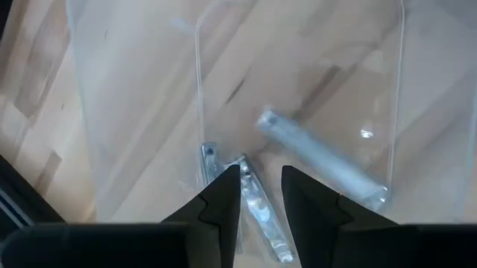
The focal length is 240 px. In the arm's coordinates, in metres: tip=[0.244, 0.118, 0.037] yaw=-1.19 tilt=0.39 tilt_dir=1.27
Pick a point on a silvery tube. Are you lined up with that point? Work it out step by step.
Silvery tube: pixel (320, 161)
Going straight down, the gripper lands at: (279, 158)
Error right in the image ≈ 0.026 m
Error up in the image ≈ -0.001 m
Image right, in the arm's axes = (cos(yaw), sin(yaw)) = (cos(-1.19), sin(-1.19)) = (0.372, -0.928)
Image up, in the arm's axes = (-sin(yaw), cos(yaw)) = (0.928, 0.372)
Move = error right × image right + error up × image up = 0.026 × (0.372, -0.928) + (-0.001) × (0.928, 0.372) = (0.009, -0.025) m
Goal = tip + move = (0.244, 0.118) + (0.009, -0.025) = (0.253, 0.093) m
Distance to move = √(0.009² + (-0.025)²) = 0.027 m
Lined up (within 0.02 m)? 0.027 ≥ 0.02, so no
